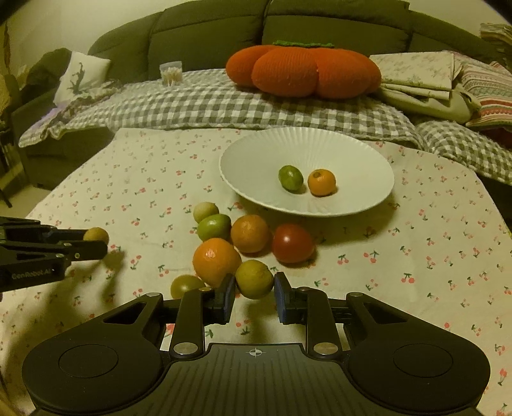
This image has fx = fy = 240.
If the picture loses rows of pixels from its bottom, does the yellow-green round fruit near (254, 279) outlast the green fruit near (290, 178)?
No
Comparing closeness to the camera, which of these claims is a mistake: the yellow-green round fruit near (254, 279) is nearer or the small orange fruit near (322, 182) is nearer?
The small orange fruit is nearer
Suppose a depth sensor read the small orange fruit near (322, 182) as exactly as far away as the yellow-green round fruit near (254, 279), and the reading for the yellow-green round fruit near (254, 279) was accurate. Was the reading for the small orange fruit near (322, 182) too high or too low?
Too low
